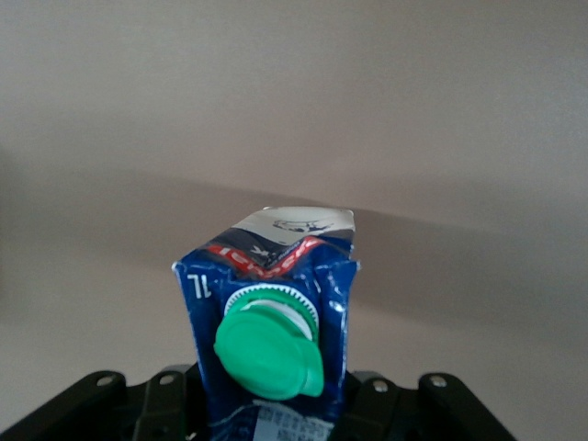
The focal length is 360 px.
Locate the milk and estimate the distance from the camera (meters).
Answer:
(270, 313), 0.101 meters

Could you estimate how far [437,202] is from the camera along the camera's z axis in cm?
30.7

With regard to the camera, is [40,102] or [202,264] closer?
[202,264]

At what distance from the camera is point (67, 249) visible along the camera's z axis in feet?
1.230

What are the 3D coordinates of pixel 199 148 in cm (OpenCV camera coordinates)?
(-8.8, -6.7, 32.2)

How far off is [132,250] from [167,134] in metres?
0.127

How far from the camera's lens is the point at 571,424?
35.1 cm

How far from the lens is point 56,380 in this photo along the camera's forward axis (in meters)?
0.433

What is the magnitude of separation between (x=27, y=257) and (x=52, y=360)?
13.4 centimetres

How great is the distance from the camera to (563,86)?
269 mm

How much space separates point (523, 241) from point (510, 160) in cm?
7.3

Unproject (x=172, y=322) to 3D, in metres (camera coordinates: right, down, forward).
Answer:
(-0.134, 0.109, 0.383)

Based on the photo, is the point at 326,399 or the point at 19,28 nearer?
the point at 326,399

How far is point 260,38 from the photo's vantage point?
0.289 metres

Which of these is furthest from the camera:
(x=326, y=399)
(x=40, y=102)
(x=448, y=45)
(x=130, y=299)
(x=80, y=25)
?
(x=130, y=299)

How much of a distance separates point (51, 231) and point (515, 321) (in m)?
0.471

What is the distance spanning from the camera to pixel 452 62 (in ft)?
0.900

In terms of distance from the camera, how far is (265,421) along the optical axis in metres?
0.106
